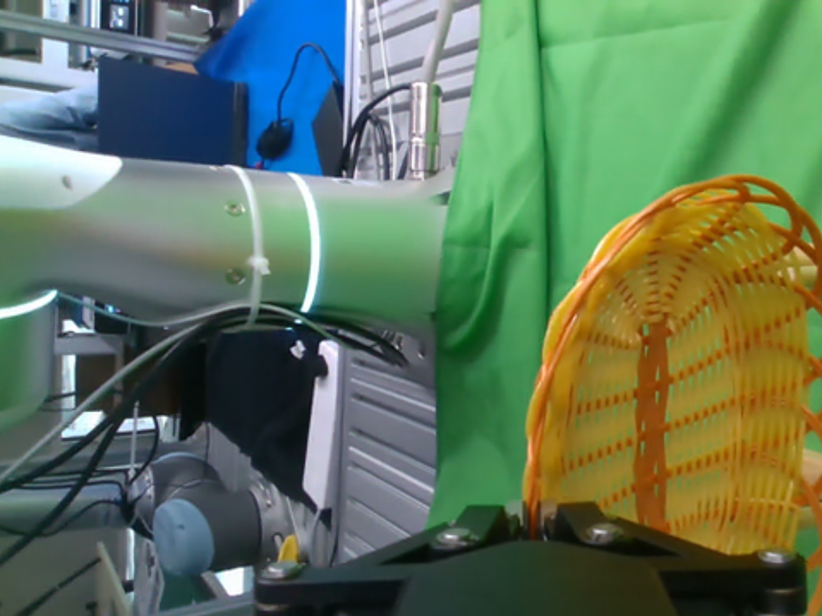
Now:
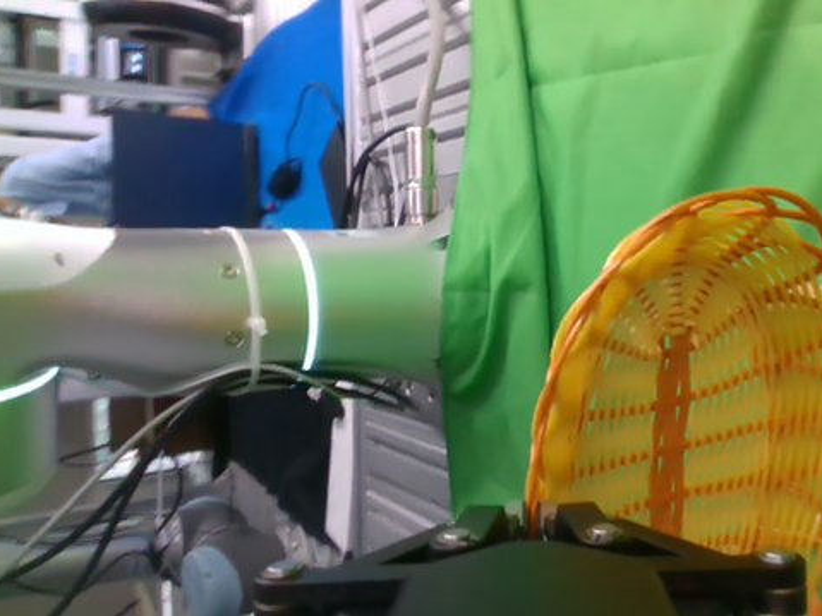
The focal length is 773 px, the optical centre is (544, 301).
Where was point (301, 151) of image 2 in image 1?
[293, 112]
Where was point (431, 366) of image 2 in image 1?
[426, 319]
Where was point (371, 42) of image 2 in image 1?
[376, 1]
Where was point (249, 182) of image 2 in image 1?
[237, 140]
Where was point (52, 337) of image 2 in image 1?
[54, 259]
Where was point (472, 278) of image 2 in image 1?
[473, 234]
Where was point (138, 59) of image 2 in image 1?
[123, 13]
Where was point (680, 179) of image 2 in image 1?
[689, 142]
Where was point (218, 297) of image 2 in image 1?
[222, 234]
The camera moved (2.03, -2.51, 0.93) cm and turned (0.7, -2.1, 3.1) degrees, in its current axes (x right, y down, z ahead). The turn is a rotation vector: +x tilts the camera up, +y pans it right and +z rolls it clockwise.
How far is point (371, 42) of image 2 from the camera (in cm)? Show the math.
Same point in image 1: (376, 1)
Lens distortion: small
Without the rotation = (376, 1) rotated by (-0.7, 2.1, -3.1) degrees = (391, 23)
Parallax in x = 391 − 371 = 20 px
Pixels from centre = 391 − 544 = -153 px
Depth = (focal length × move right − pixels from centre × move ahead) ÷ parallax = (773 × 2.03 − (-153) × 0.93) ÷ 20 = (1569.19 − (-142.29)) ÷ 20 = 1711.48 ÷ 20 = 85.6 cm
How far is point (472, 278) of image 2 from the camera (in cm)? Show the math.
Same point in image 1: (473, 234)
Lens distortion: small
Without the rotation = (473, 234) rotated by (-0.7, 2.1, -3.1) degrees = (498, 247)
Parallax in y = 247 − 278 = -31 px
Pixels from centre = 247 − 301 = -54 px
Depth = (focal length × move down − pixels from centre × move ahead) ÷ parallax = (773 × (-2.51) − (-54) × 0.93) ÷ (-31) = (-1940.23 − (-50.22)) ÷ (-31) = -1890.01 ÷ (-31) = 61.0 cm
